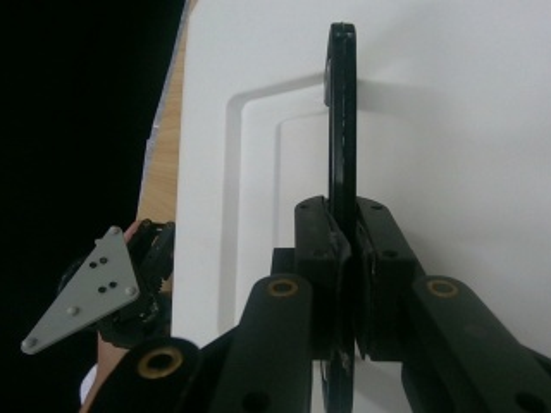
Input: How much extra distance from the camera does the spot at (x=143, y=233) have compared with the spot at (x=121, y=248)? Roughly is fine.
Output: 7 cm
Input: So how far away from us is the spot at (x=152, y=240) in this picture? Roughly is fine.
Output: 34 cm
Input: Say the depth of the spot at (x=136, y=329). Roughly is fine.
Output: 29 cm
Input: Estimate the real-world distance between the spot at (x=93, y=255) and the spot at (x=148, y=312). Roughly is fine.
Output: 6 cm
Input: How far away from the viewer does the spot at (x=148, y=312) sit? Roughly is fine.
Output: 29 cm
